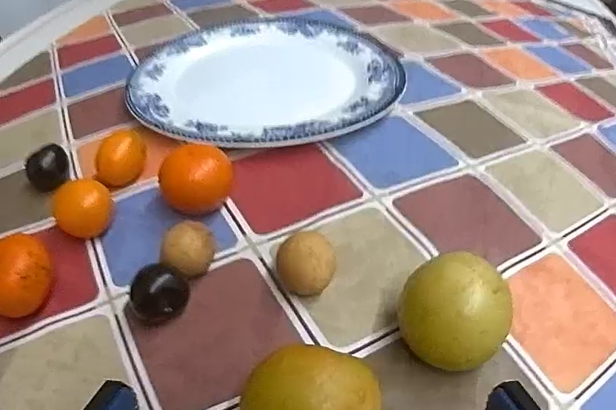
- is the paler green fruit @ 454,303 thinner than 11 centimeters across
- yes
- Compute the depth of the paler green fruit @ 454,303 in camera coordinates.
- 16.4 centimeters
